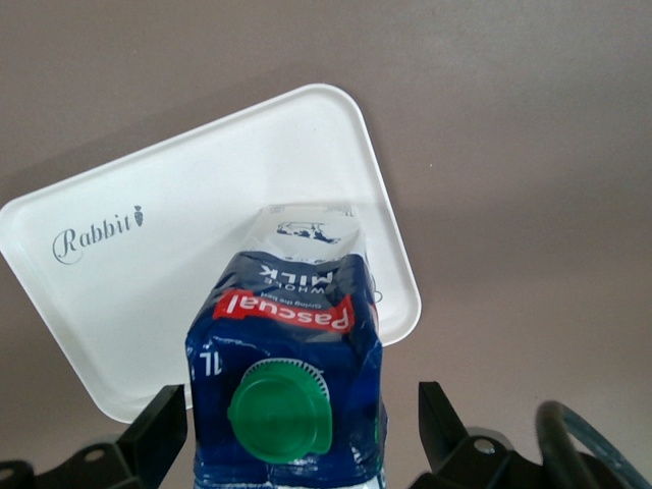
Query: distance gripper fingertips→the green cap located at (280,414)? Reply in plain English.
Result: The green cap located at (280,414) is located 4.2 centimeters from the end effector's fingertips.
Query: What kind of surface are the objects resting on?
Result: A plain brownish-grey surface
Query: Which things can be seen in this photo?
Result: A blue and white milk carton with a green cap, a white tray marked Rabbit, and black gripper fingers with a cable.
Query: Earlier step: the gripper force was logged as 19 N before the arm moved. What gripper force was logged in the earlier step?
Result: 19 N
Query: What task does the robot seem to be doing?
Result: Moving a carton to or from a tray
